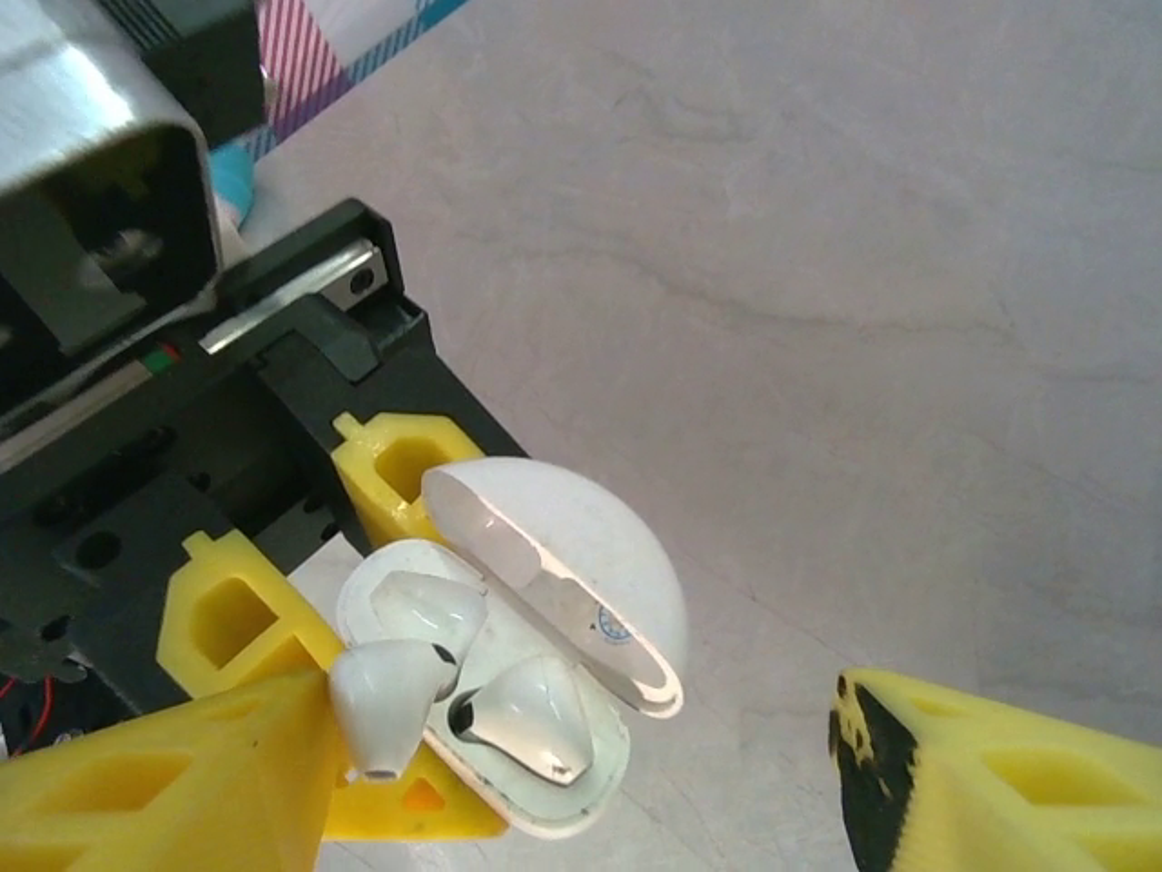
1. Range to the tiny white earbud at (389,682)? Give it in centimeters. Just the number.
8.6
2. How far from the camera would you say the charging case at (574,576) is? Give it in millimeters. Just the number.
91
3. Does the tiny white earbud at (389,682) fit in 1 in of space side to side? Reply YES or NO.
YES
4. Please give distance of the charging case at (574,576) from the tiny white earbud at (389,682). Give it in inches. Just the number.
1.0
